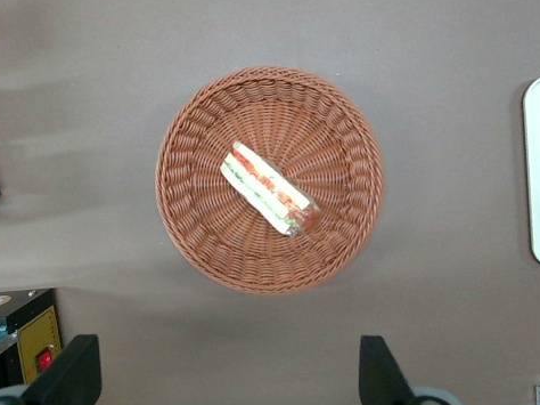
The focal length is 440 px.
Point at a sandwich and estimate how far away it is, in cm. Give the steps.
Location: (271, 189)
Opposite edges: (251, 206), (280, 173)
Size in pixels = √((280 - 251)² + (206 - 173)²) = 44 px
True size ≈ 5.2 cm
Depth = focal length × true size / size in pixels = 440 × 5.2 / 44 = 52.0 cm
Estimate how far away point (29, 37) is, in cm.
60.9
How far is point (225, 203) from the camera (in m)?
0.617
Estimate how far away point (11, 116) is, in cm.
62.4
